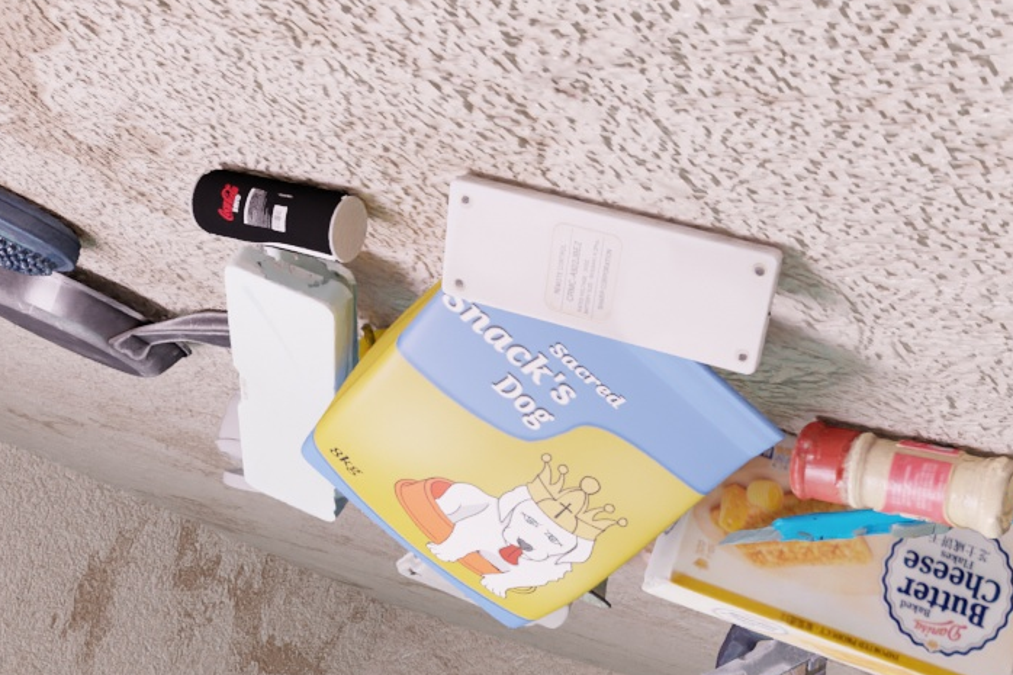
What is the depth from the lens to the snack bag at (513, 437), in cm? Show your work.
Opposite edges: (397, 321), (656, 538)
True span parallel to the image plane ≈ 16.1 cm
Span in pixels = √((656 − 397)² + (538 − 321)²) = 338 px
Focal length ≈ 1330 px
Depth = focal length × true span ÷ span in pixels = 1330 × 16.1 ÷ 338 = 63.4 cm
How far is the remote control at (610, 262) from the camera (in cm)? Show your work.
Opposite edges: (445, 235), (769, 316)
True span parallel to the image plane ≈ 13.3 cm
Span in pixels = √((769 − 445)² + (316 − 235)²) = 334 px
Depth = focal length × true span ÷ span in pixels = 1330 × 13.3 ÷ 334 = 53.0 cm
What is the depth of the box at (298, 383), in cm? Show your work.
Opposite edges: (286, 250), (308, 515)
True span parallel to the image plane ≈ 15.0 cm
Span in pixels = √((308 − 286)² + (515 − 250)²) = 266 px
Depth = focal length × true span ÷ span in pixels = 1330 × 15.0 ÷ 266 = 75.0 cm
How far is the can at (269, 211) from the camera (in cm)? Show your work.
Opposite edges: (192, 195), (366, 233)
True span parallel to the image plane ≈ 8.3 cm
Span in pixels = √((366 − 192)² + (233 − 195)²) = 178 px
Depth = focal length × true span ÷ span in pixels = 1330 × 8.3 ÷ 178 = 62.0 cm
